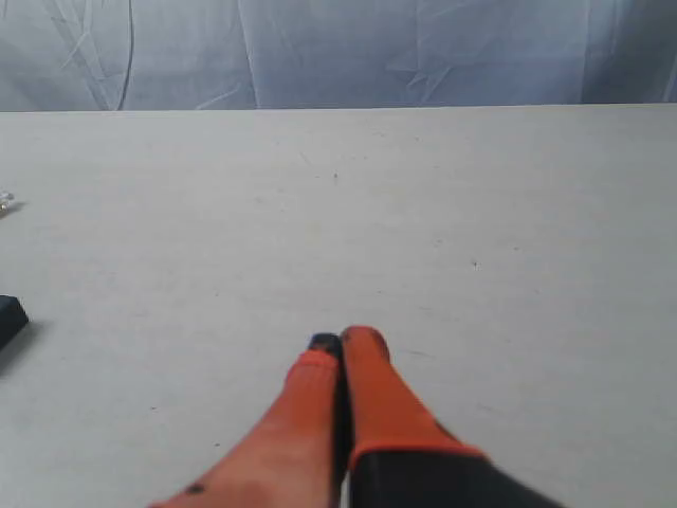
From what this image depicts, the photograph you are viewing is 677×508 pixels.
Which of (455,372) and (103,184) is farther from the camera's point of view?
(103,184)

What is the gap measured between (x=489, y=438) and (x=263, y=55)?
0.632 metres

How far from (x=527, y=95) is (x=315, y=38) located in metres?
0.308

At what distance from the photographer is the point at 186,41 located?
0.767 metres

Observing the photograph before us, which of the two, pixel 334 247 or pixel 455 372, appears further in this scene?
pixel 334 247

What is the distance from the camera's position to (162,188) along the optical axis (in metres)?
0.528

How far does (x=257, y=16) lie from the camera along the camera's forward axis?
0.729 meters

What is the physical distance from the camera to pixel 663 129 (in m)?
0.559

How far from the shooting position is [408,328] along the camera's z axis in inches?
13.81

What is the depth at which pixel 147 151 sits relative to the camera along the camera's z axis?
600mm

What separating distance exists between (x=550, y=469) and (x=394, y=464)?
0.242 metres

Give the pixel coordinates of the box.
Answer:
(8, 315)

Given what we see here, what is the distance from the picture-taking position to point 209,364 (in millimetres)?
338

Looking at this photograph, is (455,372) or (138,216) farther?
(138,216)

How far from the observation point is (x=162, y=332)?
364 mm

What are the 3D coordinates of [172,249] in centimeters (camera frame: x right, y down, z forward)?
(-14.0, 1.4, 44.3)

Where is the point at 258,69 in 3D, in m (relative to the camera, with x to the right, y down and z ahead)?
(-0.117, -0.241, 0.774)

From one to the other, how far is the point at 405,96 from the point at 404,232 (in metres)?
0.384
